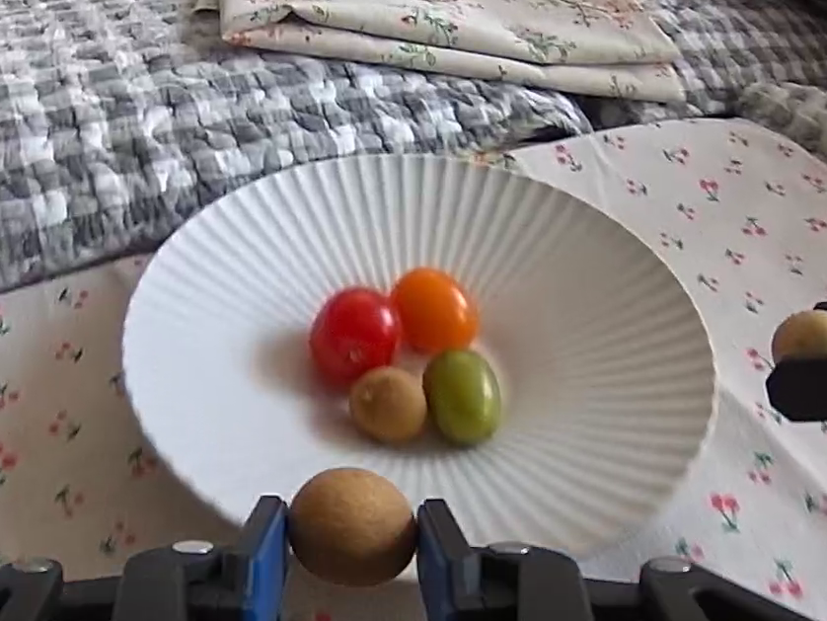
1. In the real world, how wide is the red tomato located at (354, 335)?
34 millimetres.
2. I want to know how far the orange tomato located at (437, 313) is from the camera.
278 millimetres.
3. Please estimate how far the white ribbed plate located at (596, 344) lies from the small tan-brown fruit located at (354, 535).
173 millimetres.
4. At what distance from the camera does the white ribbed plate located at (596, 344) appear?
278 millimetres.
